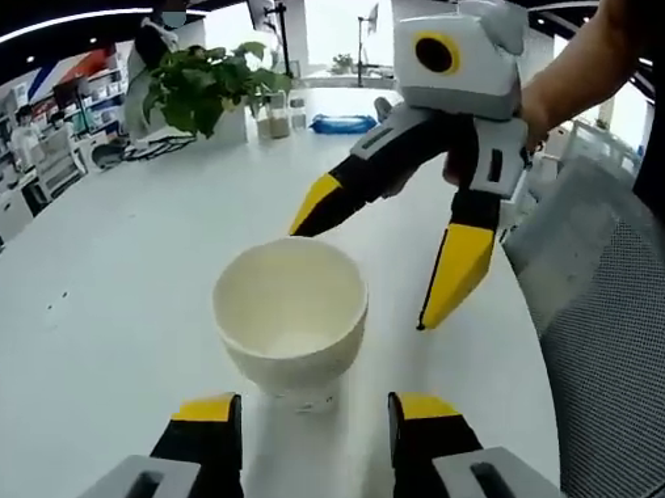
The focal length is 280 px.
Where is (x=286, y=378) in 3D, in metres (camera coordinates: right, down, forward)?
(-0.019, 0.054, 0.107)

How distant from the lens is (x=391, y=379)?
20.2 centimetres

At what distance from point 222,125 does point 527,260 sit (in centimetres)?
73.7

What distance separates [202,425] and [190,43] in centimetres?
660.4

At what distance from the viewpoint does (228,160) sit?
59.1 centimetres

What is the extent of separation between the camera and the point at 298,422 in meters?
0.17

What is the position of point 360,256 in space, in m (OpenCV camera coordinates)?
(0.032, 0.008, 0.320)

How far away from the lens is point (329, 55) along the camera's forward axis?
442.8cm

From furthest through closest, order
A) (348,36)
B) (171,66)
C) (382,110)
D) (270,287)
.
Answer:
1. (348,36)
2. (382,110)
3. (171,66)
4. (270,287)

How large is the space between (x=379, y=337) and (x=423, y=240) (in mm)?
159

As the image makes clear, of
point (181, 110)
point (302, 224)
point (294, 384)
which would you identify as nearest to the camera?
point (294, 384)

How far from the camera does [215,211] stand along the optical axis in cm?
40.8

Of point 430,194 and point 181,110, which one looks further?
point 181,110

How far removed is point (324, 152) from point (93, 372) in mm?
582

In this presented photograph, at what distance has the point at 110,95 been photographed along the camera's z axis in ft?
11.36

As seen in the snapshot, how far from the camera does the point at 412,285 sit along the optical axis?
283 millimetres

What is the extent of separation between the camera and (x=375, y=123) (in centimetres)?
72.6

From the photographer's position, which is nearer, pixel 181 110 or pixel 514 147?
pixel 514 147

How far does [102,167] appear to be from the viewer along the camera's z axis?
0.69 m

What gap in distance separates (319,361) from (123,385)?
0.21 metres

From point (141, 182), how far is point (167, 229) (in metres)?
0.31

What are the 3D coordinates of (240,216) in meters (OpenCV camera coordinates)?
(-0.134, -0.048, 0.391)

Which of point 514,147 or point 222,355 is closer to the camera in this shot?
point 514,147
